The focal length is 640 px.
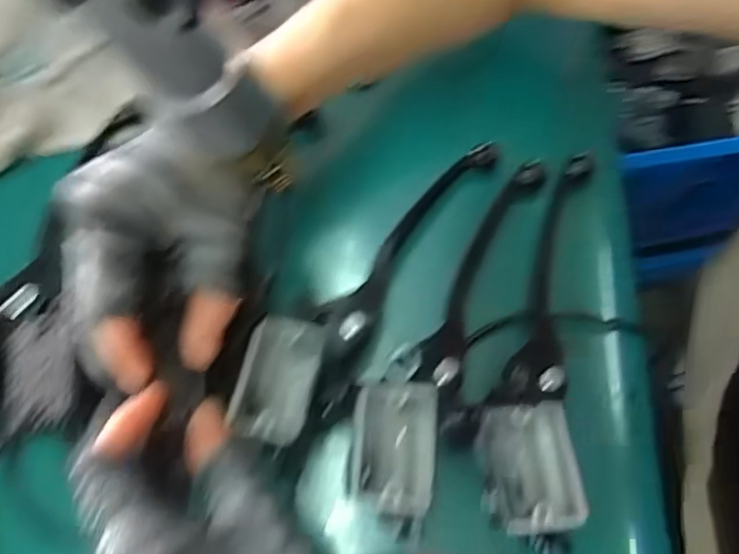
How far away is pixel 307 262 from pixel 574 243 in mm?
178

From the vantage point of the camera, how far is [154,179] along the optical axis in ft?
0.882

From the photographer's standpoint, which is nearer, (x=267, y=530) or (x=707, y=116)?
(x=267, y=530)

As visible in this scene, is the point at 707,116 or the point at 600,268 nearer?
the point at 600,268

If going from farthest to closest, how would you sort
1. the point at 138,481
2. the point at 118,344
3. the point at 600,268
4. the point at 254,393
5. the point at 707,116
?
1. the point at 707,116
2. the point at 600,268
3. the point at 254,393
4. the point at 118,344
5. the point at 138,481

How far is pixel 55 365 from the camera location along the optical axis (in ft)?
0.974

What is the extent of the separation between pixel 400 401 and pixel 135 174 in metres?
0.153

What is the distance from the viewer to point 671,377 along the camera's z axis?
16.45 inches

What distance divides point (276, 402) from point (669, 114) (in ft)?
1.839

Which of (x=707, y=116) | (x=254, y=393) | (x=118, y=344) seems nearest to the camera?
(x=118, y=344)

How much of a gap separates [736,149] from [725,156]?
0.037 ft

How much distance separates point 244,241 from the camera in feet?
0.955

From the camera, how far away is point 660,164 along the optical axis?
61.5cm

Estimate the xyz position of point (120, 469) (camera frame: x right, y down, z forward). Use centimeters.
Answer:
(-9.8, 7.6, 25.1)

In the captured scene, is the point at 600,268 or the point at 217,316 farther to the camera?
the point at 600,268

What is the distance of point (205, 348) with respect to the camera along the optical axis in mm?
289

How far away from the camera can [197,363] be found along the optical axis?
0.288 meters

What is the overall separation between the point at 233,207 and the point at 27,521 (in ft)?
0.682

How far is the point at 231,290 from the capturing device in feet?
0.949

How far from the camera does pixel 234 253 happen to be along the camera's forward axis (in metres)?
0.287

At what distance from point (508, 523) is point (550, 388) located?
0.240 feet

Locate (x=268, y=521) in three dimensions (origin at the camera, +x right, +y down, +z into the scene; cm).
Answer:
(-4.0, 9.8, 25.8)

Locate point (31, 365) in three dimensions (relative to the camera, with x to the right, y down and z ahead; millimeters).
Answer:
(-160, 42, 302)
